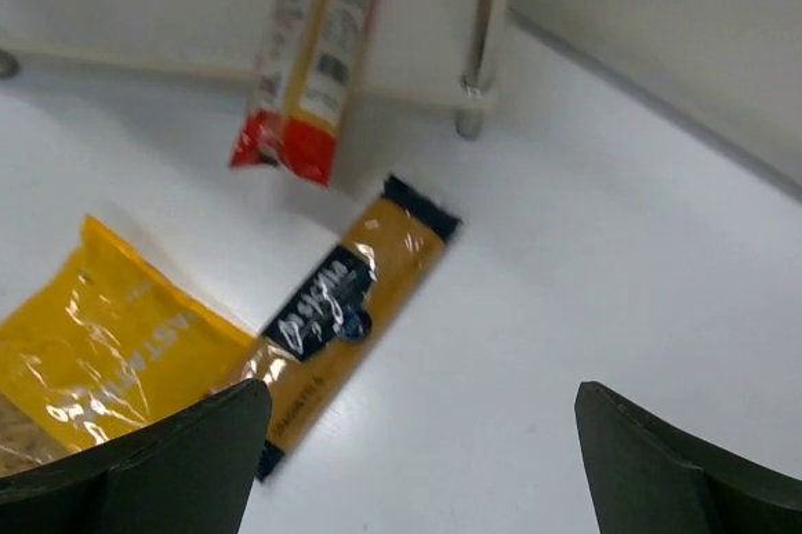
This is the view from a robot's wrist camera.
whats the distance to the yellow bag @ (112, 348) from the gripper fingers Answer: approx. 36.4 cm
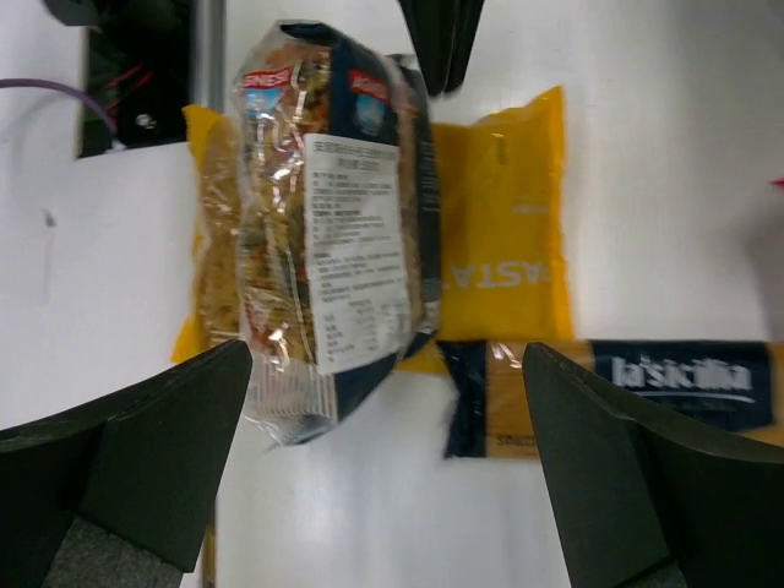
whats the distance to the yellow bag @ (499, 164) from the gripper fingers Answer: approx. 19.0 cm
